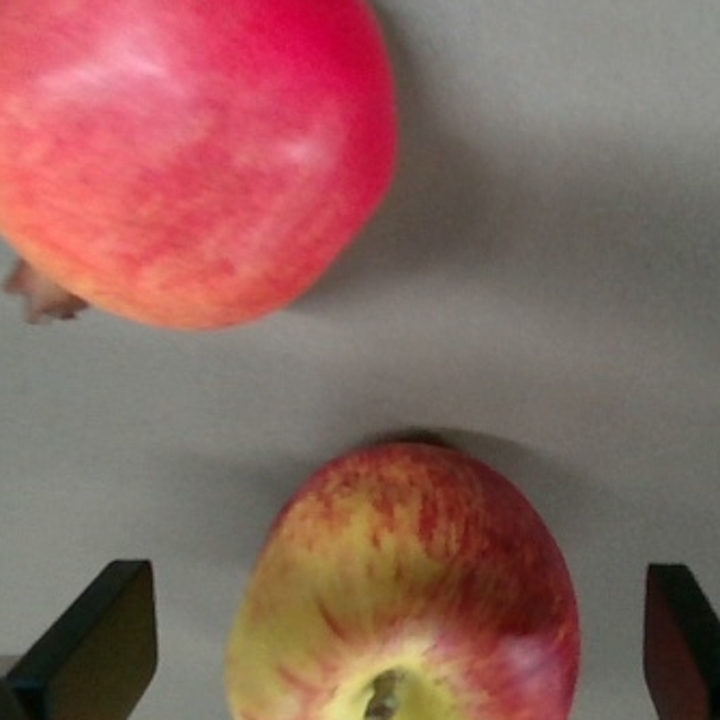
Question: up or down, gripper frame, gripper line to the apple at (x=405, y=650), how far
(in centimetres) Reply in plain English.
Answer: 0.1 cm down in the tool frame.

Question: How far to the side of the end effector does the apple at (x=405, y=650) lie? (in centimetres) Reply in plain English.
Answer: That's 0.2 cm to the right.

